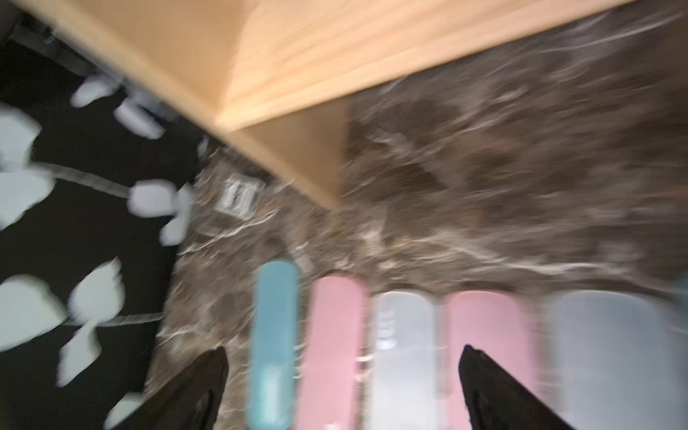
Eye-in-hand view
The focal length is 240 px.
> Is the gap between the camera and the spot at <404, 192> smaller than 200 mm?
No.
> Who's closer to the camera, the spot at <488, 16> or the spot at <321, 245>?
The spot at <488, 16>.
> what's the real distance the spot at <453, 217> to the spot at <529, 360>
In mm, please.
152 mm.
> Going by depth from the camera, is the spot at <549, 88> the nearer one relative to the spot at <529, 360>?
No.
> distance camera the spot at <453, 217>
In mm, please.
304 mm.
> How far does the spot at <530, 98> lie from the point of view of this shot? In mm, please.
305 mm.
